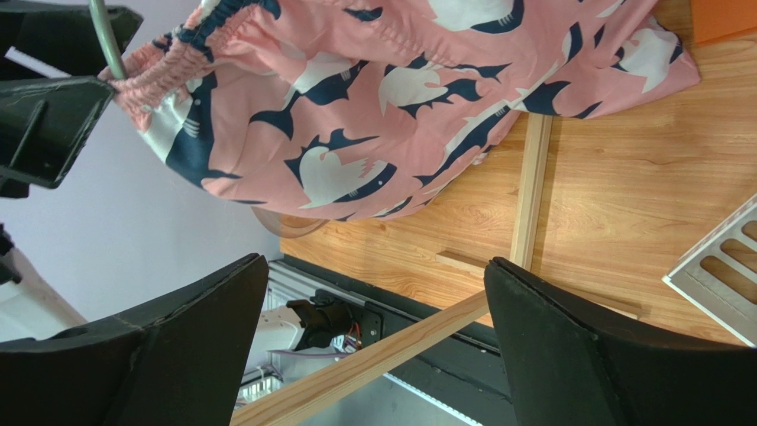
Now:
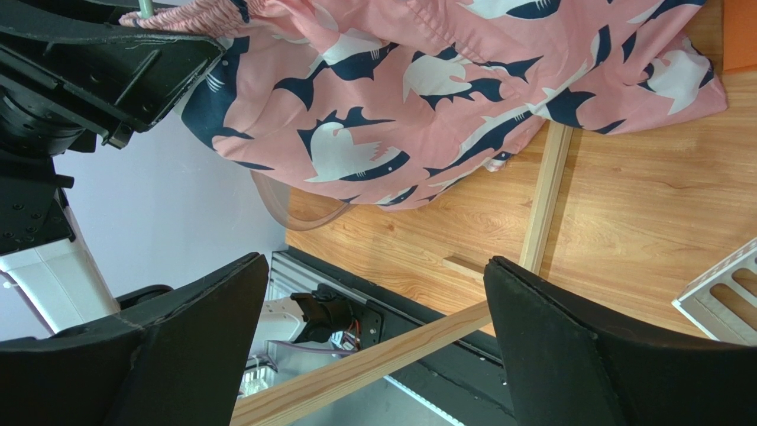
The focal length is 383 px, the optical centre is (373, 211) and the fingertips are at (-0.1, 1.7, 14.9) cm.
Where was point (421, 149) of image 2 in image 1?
[407, 158]
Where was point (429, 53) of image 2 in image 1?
[400, 65]
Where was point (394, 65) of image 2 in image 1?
[367, 82]
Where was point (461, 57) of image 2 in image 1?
[431, 63]
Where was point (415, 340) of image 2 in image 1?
[409, 337]
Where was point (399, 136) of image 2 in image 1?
[385, 150]
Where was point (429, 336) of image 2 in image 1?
[423, 333]
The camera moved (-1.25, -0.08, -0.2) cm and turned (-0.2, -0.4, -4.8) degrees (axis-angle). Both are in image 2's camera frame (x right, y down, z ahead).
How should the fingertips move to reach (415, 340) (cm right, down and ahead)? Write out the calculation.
Same point in image 1: (409, 337)
Lens distortion: small
Corrected for the turn = (409, 337) rotated by (0.2, 0.4, 4.8) degrees = (401, 338)
Disparity in x = 401 - 415 = -14 px
Pixels from centre = 401 - 373 = 28 px
Depth = (focal length * move right - pixels from centre * move ahead) / disparity = (383 * (-1.25) - 28 * (-0.2)) / (-14) = (-478.75 - (-5.6)) / (-14) = -473.15 / (-14) = 33.8 cm
Right of the camera = (x - centre x) * depth / focal length = (415 - 373) * 33.8 / 383 = 3.7 cm
Down from the camera = (y - centre y) * depth / focal length = (340 - 211) * 33.8 / 383 = 11.4 cm
From the fingertips = (right, down, depth) - fingertips = (3.7, 11.4, 33.8) - (-0.1, 1.7, 14.9) = (3.8, 9.7, 18.9) cm
Between the fingers? no
